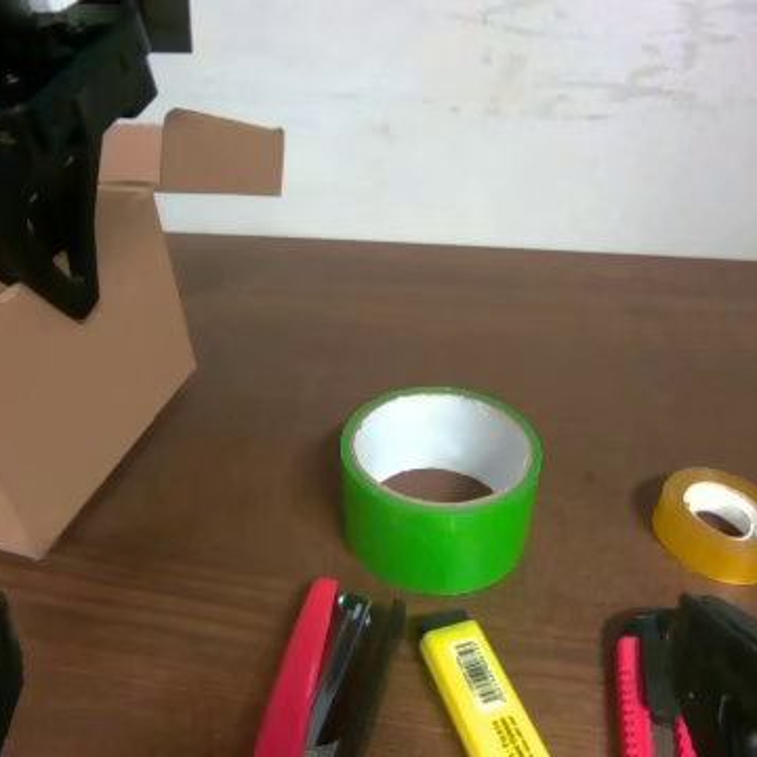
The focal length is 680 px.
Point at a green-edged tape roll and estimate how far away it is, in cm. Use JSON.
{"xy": [442, 547], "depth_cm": 28.0}
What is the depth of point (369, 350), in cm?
46.8
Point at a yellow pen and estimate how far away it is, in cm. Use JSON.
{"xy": [493, 724], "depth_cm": 23.2}
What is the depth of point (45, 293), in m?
0.243
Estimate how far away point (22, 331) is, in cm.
23.9
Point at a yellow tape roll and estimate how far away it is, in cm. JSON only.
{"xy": [707, 497], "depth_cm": 32.4}
